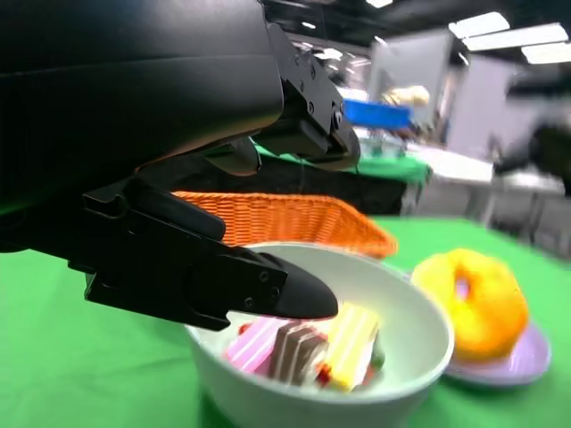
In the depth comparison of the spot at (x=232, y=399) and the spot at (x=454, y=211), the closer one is the spot at (x=232, y=399).
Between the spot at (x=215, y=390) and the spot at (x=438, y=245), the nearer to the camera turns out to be the spot at (x=215, y=390).
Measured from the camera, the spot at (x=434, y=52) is 1315 millimetres away.
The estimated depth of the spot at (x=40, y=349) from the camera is 300 millimetres.
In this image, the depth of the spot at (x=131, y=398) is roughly 269 millimetres.
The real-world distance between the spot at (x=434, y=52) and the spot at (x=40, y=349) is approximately 1465 millimetres.
